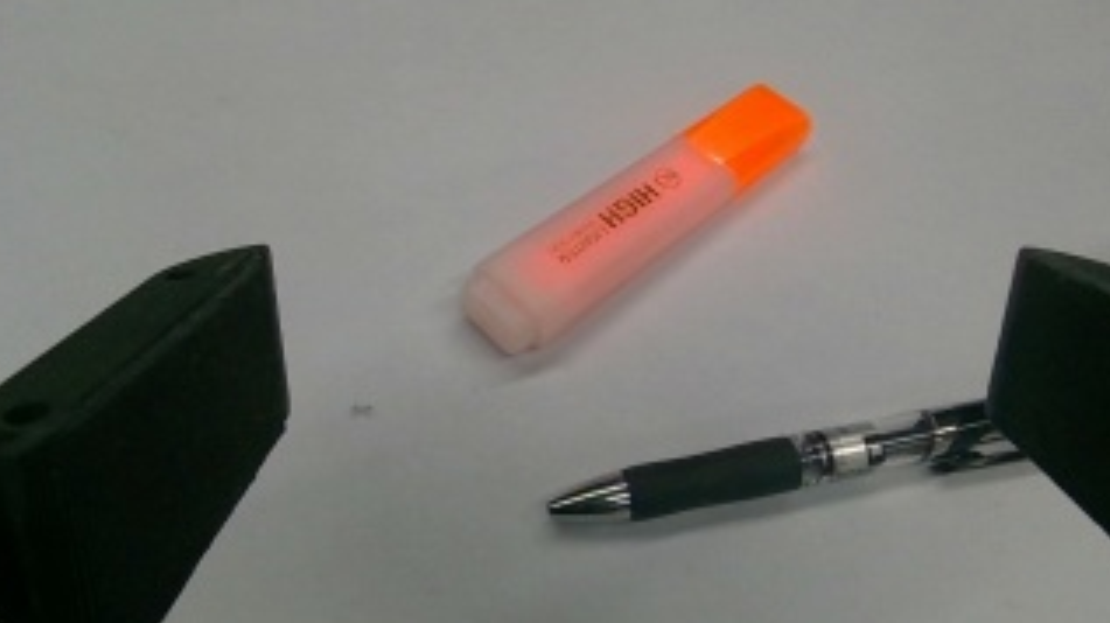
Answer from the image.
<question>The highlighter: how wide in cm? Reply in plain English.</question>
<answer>Roughly 2.3 cm.</answer>
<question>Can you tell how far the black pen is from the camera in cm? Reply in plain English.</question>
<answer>17.5 cm.</answer>
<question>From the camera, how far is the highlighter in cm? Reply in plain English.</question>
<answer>Its depth is about 17.6 cm.</answer>
